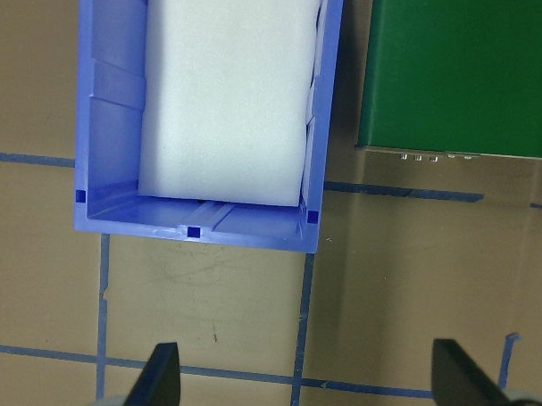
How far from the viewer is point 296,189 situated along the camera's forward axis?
438mm

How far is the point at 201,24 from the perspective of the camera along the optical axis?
417mm

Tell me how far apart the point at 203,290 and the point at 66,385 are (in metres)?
0.22

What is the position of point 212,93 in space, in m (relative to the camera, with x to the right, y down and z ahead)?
(-0.061, -0.113, 0.426)

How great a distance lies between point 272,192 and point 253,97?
0.329 feet

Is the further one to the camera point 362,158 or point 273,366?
point 273,366

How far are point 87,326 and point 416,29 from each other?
1.624 ft

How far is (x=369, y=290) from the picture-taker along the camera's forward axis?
1.587ft

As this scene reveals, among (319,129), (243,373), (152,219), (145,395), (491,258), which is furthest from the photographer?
(243,373)

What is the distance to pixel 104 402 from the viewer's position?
0.52m

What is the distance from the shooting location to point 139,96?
41.8 cm

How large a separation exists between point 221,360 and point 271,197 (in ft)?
0.72

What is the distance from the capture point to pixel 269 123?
427 millimetres

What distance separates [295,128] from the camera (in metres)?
0.43

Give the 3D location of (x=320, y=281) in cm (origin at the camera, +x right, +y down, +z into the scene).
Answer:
(5.8, 9.2, 48.6)

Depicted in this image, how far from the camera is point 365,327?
1.609ft

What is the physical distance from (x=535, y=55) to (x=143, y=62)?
37.0cm

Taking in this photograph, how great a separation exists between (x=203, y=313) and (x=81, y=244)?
0.17m

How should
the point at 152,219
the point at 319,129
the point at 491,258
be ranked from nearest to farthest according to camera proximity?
the point at 319,129, the point at 152,219, the point at 491,258

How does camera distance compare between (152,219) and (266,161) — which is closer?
(152,219)

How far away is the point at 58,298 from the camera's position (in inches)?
20.11

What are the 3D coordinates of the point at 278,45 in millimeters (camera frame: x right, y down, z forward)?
(7, -158, 415)

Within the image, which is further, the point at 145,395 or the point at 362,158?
the point at 362,158
